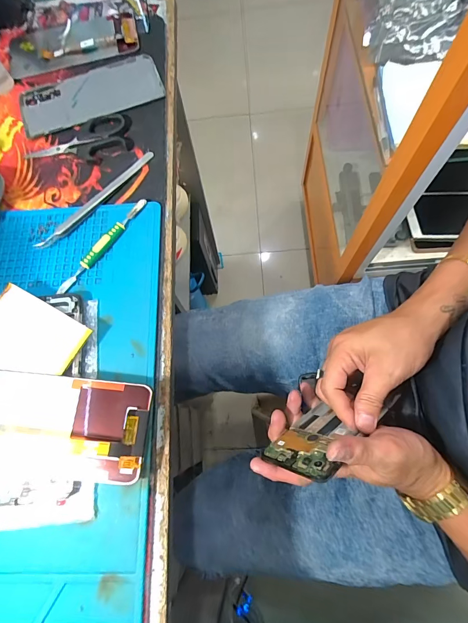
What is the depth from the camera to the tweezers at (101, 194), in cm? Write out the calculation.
Opposite edges: (41, 248), (153, 154)
True size across the view ≈ 14.6 cm
Apparent size = √((153 - 41)² + (248 - 154)²) = 146 px
Focal length ≈ 330 px
Depth = focal length × true size / apparent size = 330 × 14.6 / 146 = 33.0 cm
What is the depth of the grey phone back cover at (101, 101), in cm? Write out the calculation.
Opposite edges: (22, 118), (159, 74)
True size across the view ≈ 16.5 cm
Apparent size = √((159 - 22)² + (118 - 74)²) = 144 px
Depth = focal length × true size / apparent size = 330 × 16.5 / 144 = 37.8 cm
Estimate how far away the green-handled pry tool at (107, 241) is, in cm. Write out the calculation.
Opposite edges: (145, 199), (57, 294)
True size across the view ≈ 12.2 cm
Apparent size = √((145 - 57)² + (294 - 199)²) = 129 px
Depth = focal length × true size / apparent size = 330 × 12.2 / 129 = 31.2 cm
